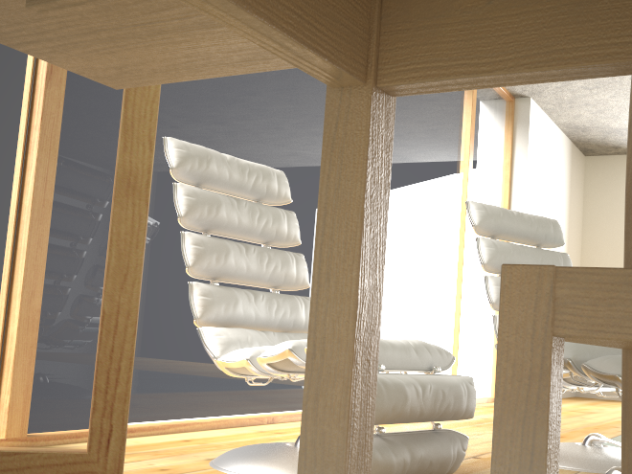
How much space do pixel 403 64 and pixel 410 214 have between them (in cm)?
426

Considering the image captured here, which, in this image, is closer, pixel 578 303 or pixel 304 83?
pixel 578 303

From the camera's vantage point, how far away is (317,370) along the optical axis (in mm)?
826

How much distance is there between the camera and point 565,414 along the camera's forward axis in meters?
5.63

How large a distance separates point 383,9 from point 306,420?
0.42 meters

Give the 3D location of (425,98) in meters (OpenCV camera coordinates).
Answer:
(0.68, -0.86, 5.27)

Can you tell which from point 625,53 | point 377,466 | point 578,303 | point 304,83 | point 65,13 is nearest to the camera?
point 578,303

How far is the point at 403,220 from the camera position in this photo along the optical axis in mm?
4984

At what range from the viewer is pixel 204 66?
1.13 m

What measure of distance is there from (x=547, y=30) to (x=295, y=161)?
10.4 ft

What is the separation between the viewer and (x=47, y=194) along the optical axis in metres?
1.95

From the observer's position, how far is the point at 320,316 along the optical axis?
2.73 ft

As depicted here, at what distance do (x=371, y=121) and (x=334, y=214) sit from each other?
10cm

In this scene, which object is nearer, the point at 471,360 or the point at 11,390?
the point at 11,390

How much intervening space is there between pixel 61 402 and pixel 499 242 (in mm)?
1914

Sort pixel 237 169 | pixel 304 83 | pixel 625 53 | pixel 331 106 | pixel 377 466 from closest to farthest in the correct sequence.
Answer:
pixel 625 53 → pixel 331 106 → pixel 377 466 → pixel 237 169 → pixel 304 83

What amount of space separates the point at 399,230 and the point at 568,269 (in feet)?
14.3

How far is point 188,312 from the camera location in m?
3.23

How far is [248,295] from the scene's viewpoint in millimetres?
2609

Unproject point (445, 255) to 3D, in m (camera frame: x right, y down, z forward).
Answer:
(0.86, 0.12, 5.59)

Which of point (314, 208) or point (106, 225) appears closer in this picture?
point (106, 225)

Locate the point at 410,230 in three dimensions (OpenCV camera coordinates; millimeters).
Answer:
(566, -40, 5070)

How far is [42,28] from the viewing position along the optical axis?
103 centimetres
